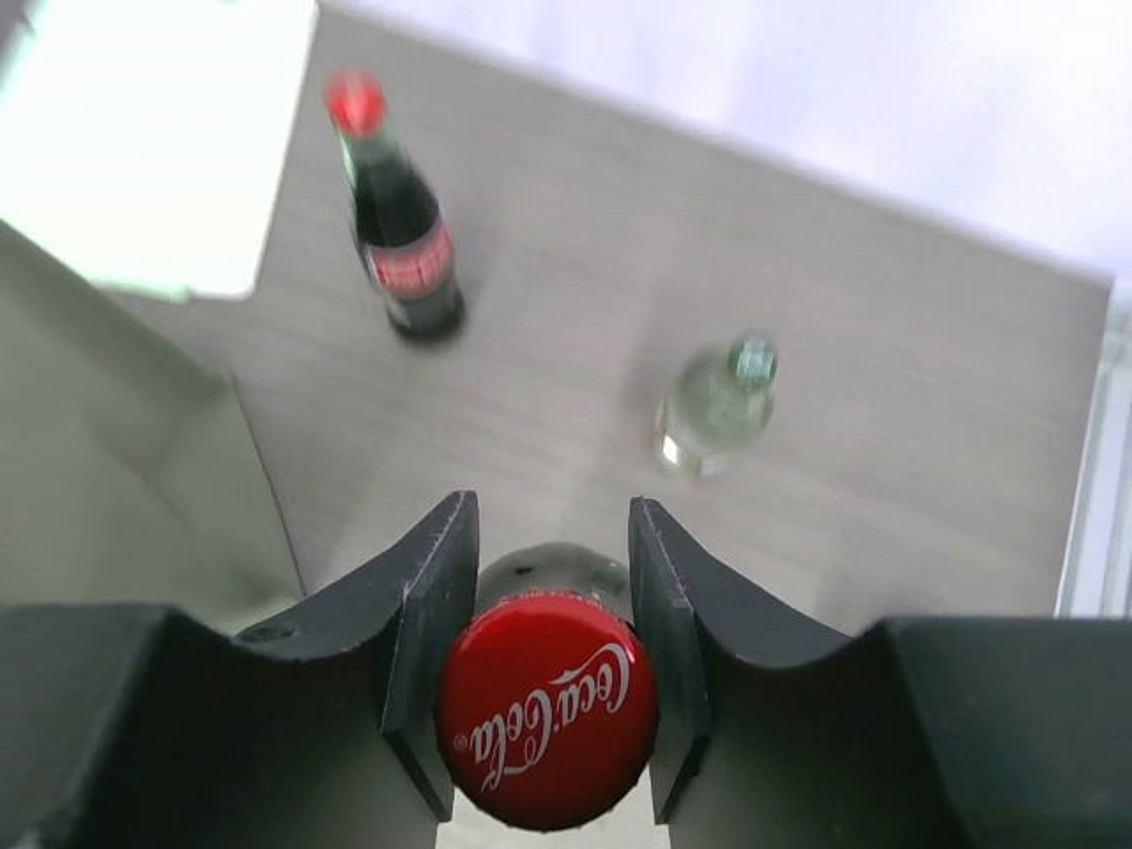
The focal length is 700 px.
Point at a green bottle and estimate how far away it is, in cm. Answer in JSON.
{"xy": [717, 407], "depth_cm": 40.3}
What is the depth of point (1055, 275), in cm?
59.9
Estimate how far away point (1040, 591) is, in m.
0.520
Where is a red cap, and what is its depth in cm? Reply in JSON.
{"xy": [549, 715], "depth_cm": 8.3}
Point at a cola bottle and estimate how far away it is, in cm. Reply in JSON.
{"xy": [402, 239], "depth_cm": 39.7}
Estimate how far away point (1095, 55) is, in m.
0.433
